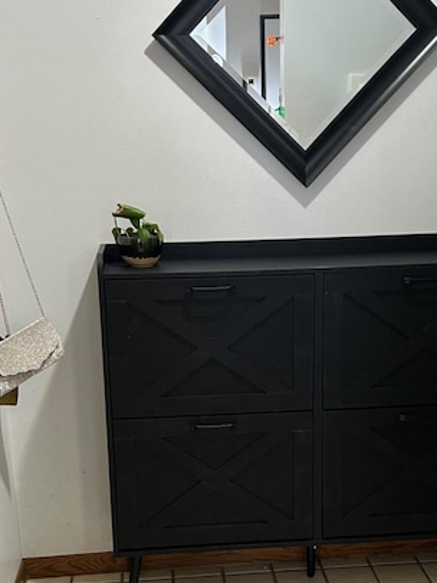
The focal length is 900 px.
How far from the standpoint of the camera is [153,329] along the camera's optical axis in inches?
99.6

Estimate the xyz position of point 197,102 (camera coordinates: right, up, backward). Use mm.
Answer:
(-60, 551, -2708)

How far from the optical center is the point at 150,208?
2750 millimetres

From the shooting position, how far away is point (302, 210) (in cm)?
279

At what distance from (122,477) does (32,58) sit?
1.23 m

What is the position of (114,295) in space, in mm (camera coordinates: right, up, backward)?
(-286, -12, -2498)

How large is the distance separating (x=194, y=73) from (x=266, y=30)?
0.25m

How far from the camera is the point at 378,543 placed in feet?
9.59

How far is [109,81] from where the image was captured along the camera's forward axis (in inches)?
105

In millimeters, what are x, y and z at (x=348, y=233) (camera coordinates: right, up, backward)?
(404, 178, -2812)

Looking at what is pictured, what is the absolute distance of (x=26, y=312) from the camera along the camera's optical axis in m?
2.74

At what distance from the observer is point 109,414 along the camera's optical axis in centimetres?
257

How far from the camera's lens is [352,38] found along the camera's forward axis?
8.93 feet

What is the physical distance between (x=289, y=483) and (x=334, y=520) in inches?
7.3

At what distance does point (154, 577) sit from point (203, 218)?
1156 millimetres

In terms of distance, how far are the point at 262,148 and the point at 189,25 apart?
0.41 metres

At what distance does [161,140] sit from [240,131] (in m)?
0.24

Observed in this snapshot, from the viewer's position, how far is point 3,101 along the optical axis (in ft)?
8.69
